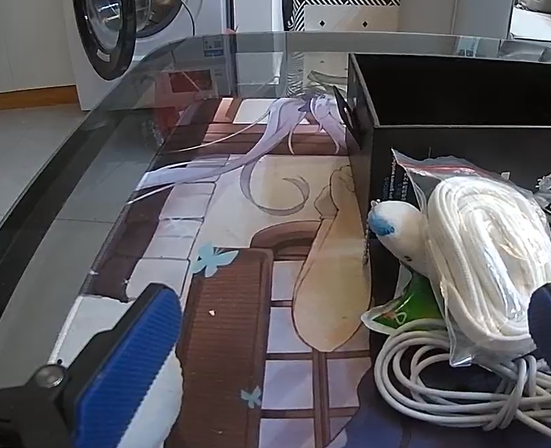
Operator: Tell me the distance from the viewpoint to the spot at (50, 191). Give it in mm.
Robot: approximately 306 millimetres
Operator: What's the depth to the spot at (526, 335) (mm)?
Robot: approximately 129 millimetres
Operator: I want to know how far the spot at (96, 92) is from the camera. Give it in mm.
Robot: approximately 1401 millimetres
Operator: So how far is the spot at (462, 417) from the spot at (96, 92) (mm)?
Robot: approximately 1567 millimetres
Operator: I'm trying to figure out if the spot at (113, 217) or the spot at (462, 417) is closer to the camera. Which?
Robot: the spot at (462, 417)
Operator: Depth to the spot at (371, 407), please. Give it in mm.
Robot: approximately 163 millimetres
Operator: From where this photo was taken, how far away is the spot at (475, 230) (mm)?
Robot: approximately 152 millimetres
